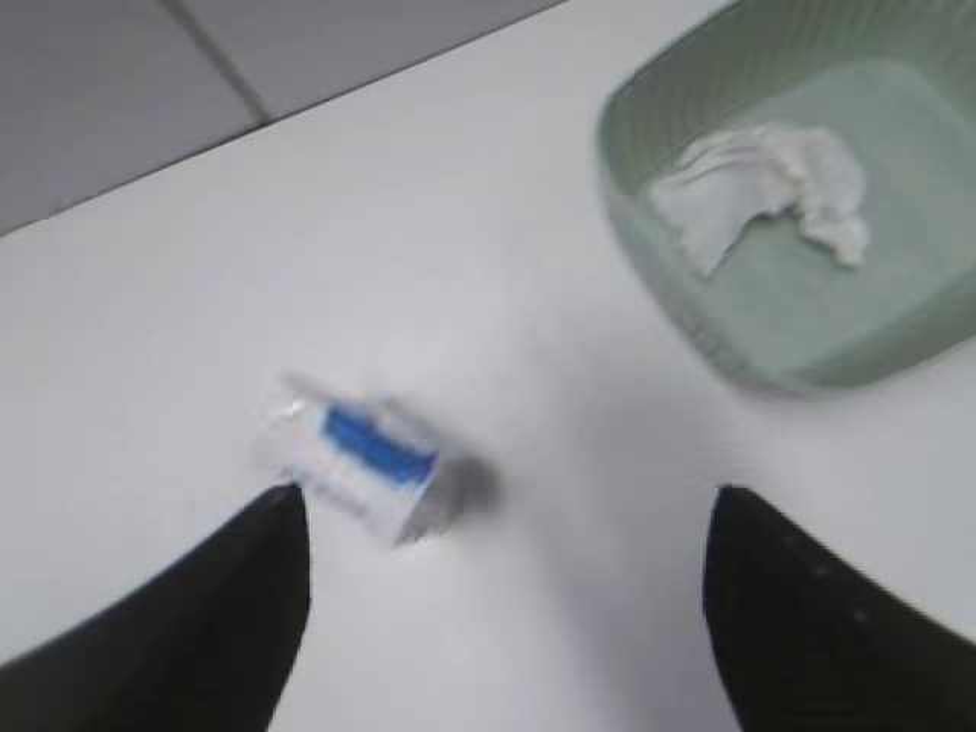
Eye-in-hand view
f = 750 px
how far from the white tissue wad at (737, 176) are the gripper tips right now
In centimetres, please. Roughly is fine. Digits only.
31
